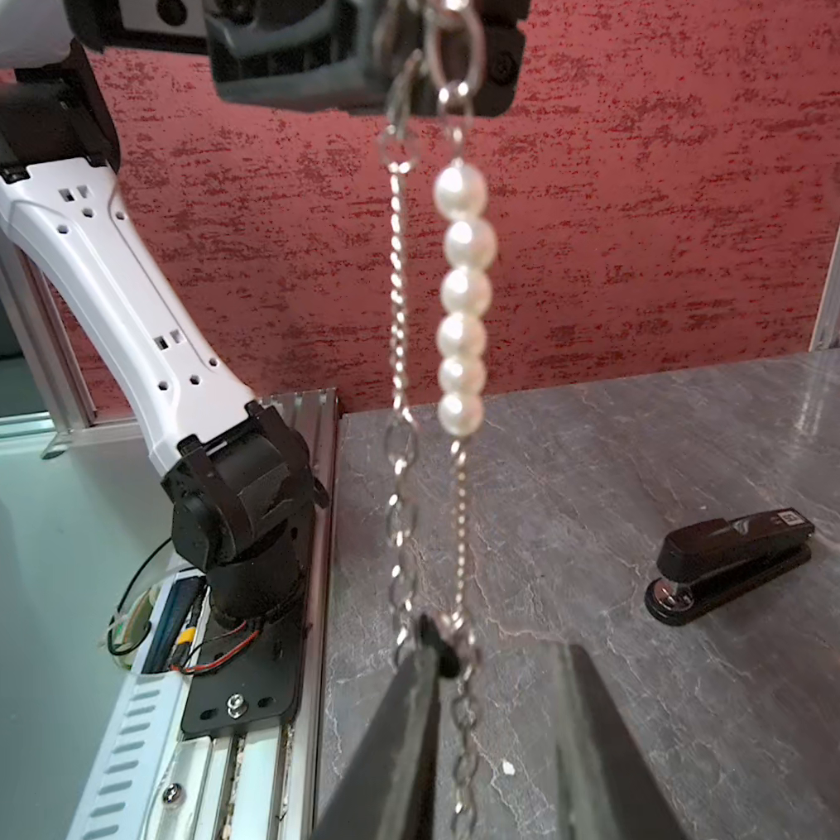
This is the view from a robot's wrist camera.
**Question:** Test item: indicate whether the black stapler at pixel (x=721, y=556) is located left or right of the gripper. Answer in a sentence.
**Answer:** Horizontally, the black stapler at pixel (x=721, y=556) is offset from the gripper to the right.

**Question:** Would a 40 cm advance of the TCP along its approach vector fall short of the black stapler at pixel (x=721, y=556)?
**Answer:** No

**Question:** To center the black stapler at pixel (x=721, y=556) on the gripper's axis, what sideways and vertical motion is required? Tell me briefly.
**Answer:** Move 16.7 cm right and 21.1 cm down.

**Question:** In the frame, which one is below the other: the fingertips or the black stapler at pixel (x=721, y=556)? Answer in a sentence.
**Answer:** The fingertips appear below the black stapler at pixel (x=721, y=556) in the frame.

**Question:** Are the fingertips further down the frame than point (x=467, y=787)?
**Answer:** No.

